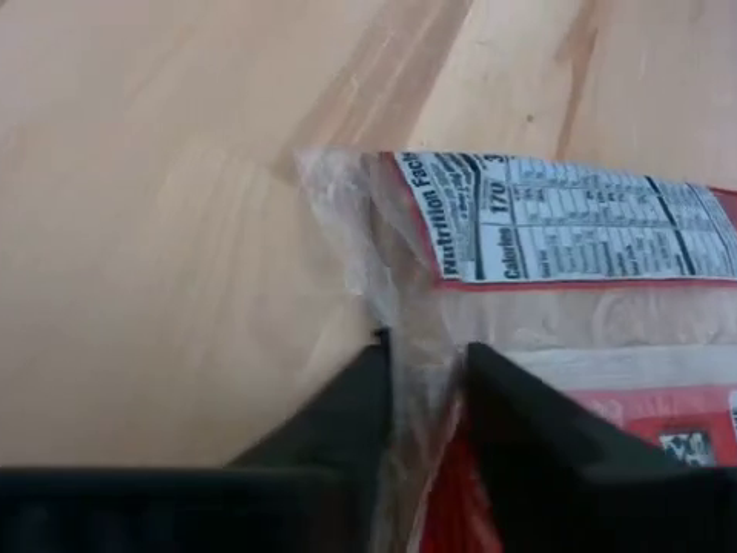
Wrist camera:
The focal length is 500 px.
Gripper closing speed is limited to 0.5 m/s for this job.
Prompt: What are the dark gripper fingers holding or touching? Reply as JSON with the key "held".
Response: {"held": "edge of a clear plastic package"}

Prompt: How far is it from the bag seen at (570, 261) over to point (464, 357) (cm)? Leave out the unit.
Response: 3.9

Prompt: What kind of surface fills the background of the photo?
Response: Light-colored wood

Prompt: Would you say the bag seen at (570, 261) lies more than 30cm from where the camera is? True or false?
Response: false

Prompt: What's the distance to point (671, 48) from the camera position (cm)? Leave out the unit.
Response: 18.6

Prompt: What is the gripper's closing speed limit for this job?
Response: The gripper's closing speed limit is 0.5 m/s.

Prompt: I need the actual distance from point (467, 264) to point (671, 48), not the on-screen one. (Unit: cm) Leave out the unit.
Response: 14.6

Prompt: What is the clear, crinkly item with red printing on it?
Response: A plastic food bag

